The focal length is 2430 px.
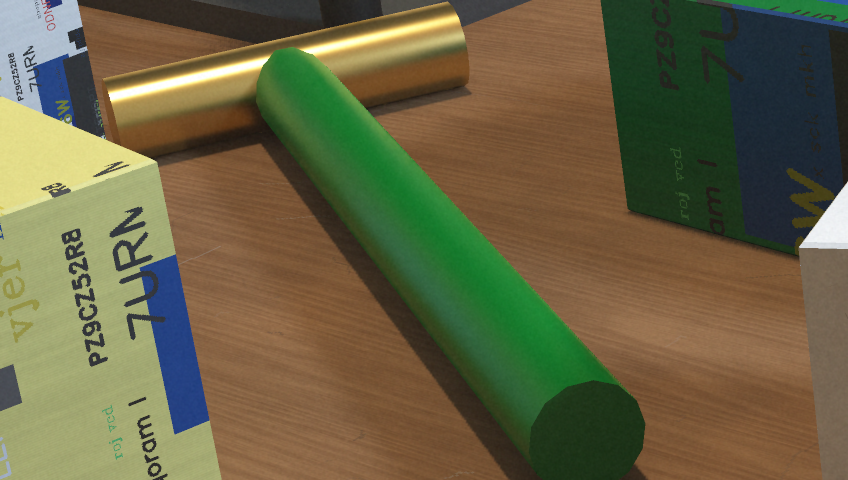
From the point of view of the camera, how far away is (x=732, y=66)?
0.589 metres

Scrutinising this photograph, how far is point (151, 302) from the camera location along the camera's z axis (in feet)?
1.646

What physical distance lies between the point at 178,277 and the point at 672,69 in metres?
0.161

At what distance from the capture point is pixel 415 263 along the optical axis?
572 mm

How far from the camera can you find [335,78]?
0.715 metres

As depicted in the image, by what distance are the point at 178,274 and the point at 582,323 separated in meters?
0.116

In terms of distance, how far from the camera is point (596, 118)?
0.715m

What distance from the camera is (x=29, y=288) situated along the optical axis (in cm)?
48.5

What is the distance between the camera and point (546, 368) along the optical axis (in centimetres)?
49.6

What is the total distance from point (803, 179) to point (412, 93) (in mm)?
197

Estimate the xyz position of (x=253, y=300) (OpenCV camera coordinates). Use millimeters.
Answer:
(-44, 15, 623)

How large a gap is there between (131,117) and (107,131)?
50 mm

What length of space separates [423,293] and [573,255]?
0.070 meters

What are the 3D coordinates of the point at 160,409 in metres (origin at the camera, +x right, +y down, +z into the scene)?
(-0.055, 0.035, 0.509)

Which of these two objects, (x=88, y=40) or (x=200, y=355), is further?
(x=88, y=40)

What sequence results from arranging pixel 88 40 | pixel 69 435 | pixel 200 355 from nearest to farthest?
pixel 69 435
pixel 200 355
pixel 88 40

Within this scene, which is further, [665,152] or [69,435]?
[665,152]

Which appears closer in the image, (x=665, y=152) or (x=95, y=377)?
(x=95, y=377)

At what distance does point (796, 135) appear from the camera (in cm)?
58.0

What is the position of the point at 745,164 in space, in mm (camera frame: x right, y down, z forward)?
(79, -19, 598)

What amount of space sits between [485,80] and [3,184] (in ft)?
0.964

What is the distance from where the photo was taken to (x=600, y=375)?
0.491 m

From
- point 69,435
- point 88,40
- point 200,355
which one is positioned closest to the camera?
point 69,435
